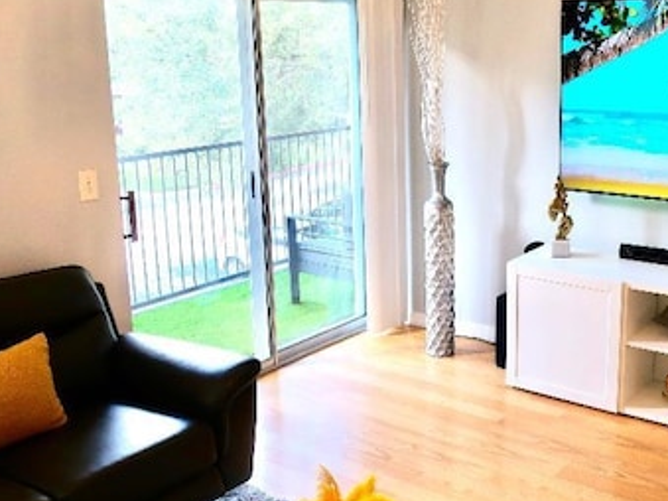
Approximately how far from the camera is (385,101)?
444cm

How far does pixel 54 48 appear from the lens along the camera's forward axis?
3287 mm

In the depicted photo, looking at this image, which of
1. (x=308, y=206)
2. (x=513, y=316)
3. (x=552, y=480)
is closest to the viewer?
(x=552, y=480)

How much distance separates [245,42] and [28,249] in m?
1.33

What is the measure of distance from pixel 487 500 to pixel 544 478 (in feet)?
0.87

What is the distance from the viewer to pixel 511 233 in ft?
14.2

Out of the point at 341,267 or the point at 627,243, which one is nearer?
the point at 627,243

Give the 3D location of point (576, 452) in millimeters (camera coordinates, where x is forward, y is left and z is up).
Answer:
(3319, -949, -793)

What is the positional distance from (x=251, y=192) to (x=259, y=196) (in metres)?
0.04

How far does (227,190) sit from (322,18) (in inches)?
48.0

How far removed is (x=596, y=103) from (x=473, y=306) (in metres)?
1.35

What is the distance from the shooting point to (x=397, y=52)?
4454mm

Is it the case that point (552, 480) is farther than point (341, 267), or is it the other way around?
point (341, 267)

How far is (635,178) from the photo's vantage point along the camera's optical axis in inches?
146

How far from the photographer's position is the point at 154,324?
5.07m

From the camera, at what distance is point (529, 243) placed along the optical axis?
424 centimetres

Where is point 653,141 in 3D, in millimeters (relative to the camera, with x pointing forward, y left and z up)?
(3598, -1385, 475)

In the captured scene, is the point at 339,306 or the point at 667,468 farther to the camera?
the point at 339,306

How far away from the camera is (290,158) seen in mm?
4323

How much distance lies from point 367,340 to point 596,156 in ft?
5.28

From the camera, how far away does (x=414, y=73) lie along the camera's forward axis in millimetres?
4555

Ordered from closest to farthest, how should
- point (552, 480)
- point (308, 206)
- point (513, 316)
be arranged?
point (552, 480)
point (513, 316)
point (308, 206)

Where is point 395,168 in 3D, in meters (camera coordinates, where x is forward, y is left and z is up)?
(4.58, -0.33, 0.44)
